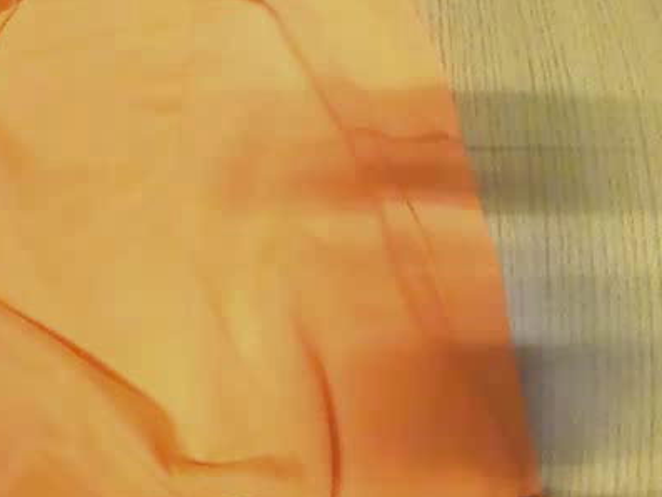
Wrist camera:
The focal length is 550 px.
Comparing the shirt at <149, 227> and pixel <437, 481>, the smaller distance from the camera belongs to pixel <437, 481>.
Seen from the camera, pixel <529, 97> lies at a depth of 16 centimeters.
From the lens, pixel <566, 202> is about 15 centimeters away.
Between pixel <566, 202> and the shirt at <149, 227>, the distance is 13 centimeters.
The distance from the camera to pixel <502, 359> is 14 centimeters.
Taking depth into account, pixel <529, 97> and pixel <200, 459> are 16 centimeters apart.
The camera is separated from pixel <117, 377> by 15 centimeters.
